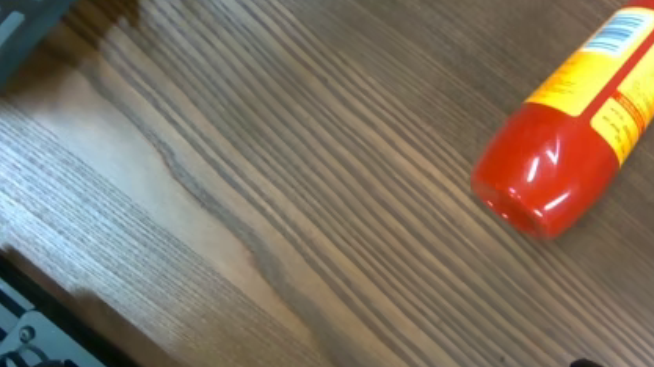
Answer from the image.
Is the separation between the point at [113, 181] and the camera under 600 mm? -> Yes.
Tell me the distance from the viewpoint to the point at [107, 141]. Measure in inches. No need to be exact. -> About 13 in.
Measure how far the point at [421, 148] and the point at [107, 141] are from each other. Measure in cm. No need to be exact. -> About 19 cm.
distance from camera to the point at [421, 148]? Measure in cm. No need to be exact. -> About 31 cm.
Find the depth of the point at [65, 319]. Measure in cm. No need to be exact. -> About 31 cm.
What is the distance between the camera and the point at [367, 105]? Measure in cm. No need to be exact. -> About 31 cm.
